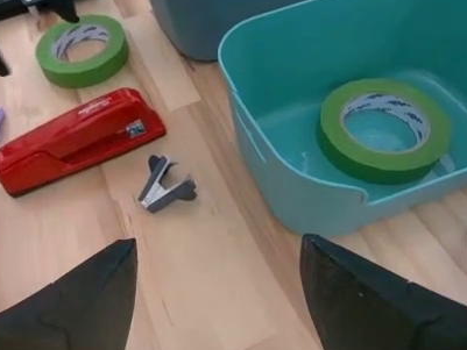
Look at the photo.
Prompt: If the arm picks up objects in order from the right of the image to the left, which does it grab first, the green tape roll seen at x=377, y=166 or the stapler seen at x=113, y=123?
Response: the green tape roll

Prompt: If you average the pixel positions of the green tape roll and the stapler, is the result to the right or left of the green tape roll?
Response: left

